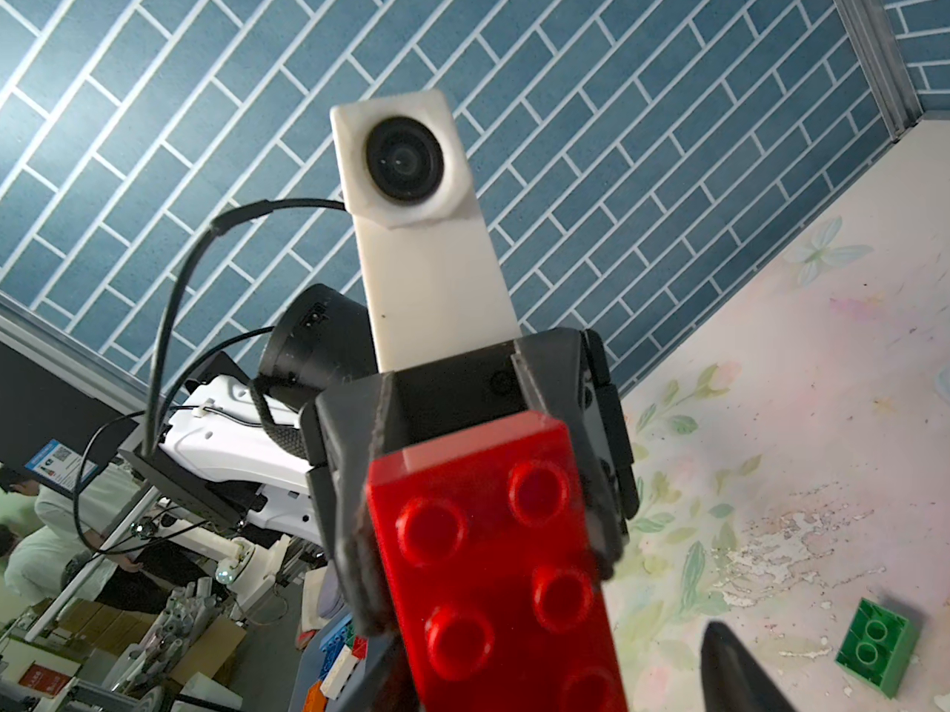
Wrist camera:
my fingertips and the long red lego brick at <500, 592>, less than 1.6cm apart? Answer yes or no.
No.
